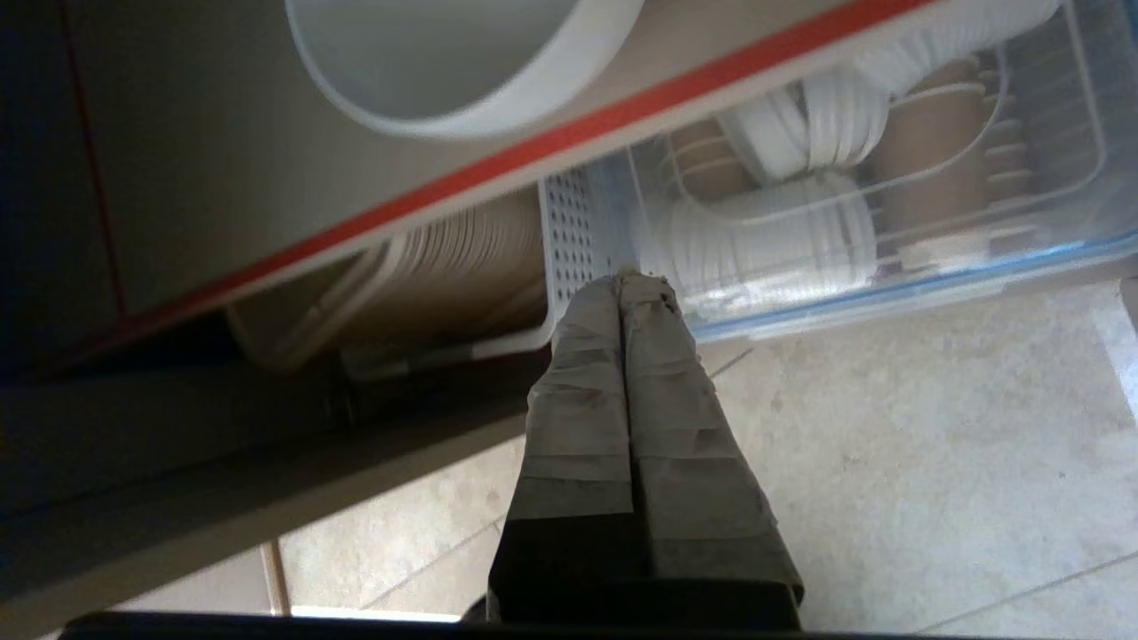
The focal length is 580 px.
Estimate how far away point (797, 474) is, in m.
0.644
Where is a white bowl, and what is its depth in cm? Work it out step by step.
Pixel: (440, 68)
Endpoints: (307, 69), (601, 69)
Apparent size = 601 − 307 = 294 px
Actual size ≈ 8.8 cm
Depth = focal length × actual size / apparent size = 580 × 8.8 / 294 = 17.4 cm
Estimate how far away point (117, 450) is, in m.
0.514
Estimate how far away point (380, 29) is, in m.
0.181
